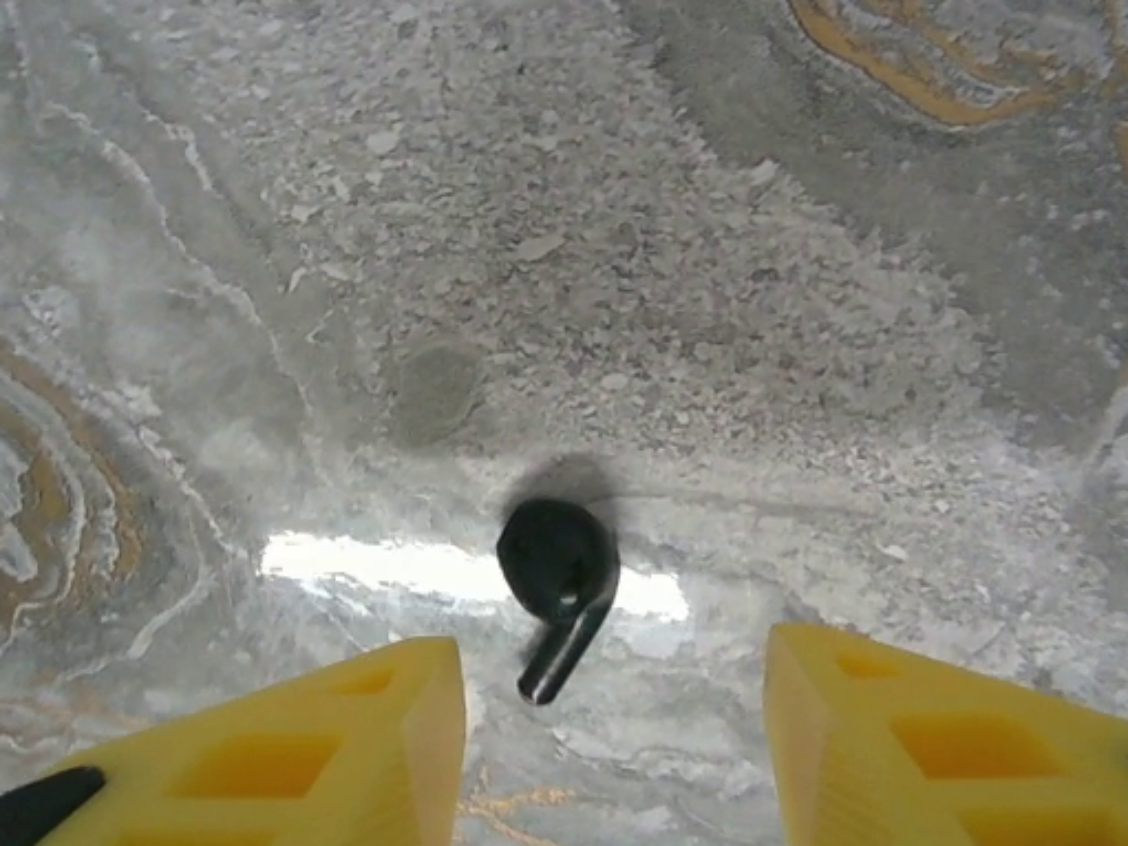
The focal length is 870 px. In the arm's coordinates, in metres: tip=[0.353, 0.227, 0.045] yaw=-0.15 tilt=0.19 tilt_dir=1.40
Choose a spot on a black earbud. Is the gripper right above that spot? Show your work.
Black earbud: pixel (559, 553)
Going straight down, the gripper lands at: (610, 562)
Offset right in the picture: about -0.006 m
Offset up in the picture: about 0.002 m
Picture right, in the arm's axes = (cos(yaw), sin(yaw)) = (cos(-0.15), sin(-0.15)) = (0.989, -0.149)
Picture up, in the arm's axes = (-sin(yaw), cos(yaw)) = (0.149, 0.989)
Move = offset right * picture right + offset up * picture up = -0.006 * (0.989, -0.149) + 0.002 * (0.149, 0.989) = (-0.006, 0.003) m
New position = tip + move = (0.353, 0.227) + (-0.006, 0.003) = (0.347, 0.230) m
Distance to move = sqrt((-0.006)^2 + 0.003^2) = 0.007 m
Lined up (within 0.02 m)? 0.007 < 0.02, so yes
